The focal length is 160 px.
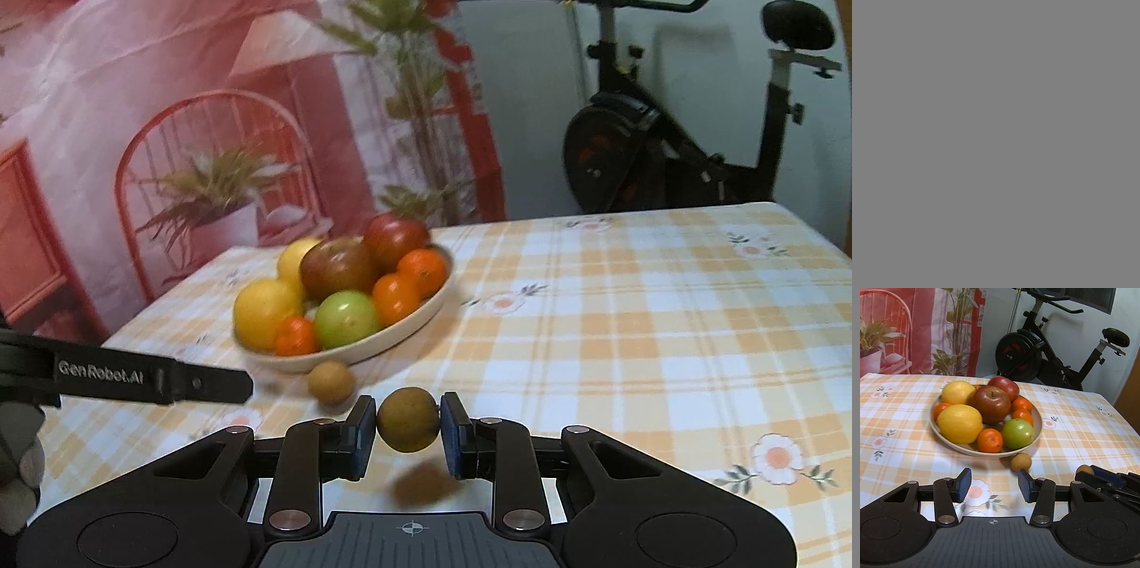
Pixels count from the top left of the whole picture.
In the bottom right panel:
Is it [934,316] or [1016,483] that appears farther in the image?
[934,316]

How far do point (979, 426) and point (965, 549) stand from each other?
184 mm

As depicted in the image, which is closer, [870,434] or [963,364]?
[870,434]

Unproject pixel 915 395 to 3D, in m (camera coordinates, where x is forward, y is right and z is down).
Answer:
(0.324, -0.190, -0.074)

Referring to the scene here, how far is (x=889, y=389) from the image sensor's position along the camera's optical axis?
333 mm

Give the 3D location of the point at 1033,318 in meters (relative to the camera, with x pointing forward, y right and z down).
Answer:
(1.038, 0.269, -0.863)

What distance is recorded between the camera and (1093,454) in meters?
0.275

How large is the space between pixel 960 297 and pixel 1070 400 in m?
0.719

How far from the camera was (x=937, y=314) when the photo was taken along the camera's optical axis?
56.0cm

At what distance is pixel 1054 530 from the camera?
0.053 meters

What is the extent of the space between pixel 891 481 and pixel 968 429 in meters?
0.129

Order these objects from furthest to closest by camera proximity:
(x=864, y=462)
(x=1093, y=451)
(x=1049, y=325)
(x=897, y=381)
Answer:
(x=1049, y=325) → (x=897, y=381) → (x=1093, y=451) → (x=864, y=462)

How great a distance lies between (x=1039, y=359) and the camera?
3.887ft

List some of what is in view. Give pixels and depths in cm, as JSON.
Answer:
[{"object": "beige plate", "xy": [1036, 415], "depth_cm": 29.7}, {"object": "printed backdrop", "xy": [879, 331], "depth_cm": 37.1}, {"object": "green apple", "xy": [1018, 433], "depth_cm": 22.2}, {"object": "exercise bike", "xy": [1051, 352], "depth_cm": 109.2}, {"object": "table", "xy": [889, 417], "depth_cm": 25.8}]

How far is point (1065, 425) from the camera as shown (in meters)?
0.332

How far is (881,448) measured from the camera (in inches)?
7.94

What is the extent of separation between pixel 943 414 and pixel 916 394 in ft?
0.572

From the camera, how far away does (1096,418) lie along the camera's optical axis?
383 millimetres
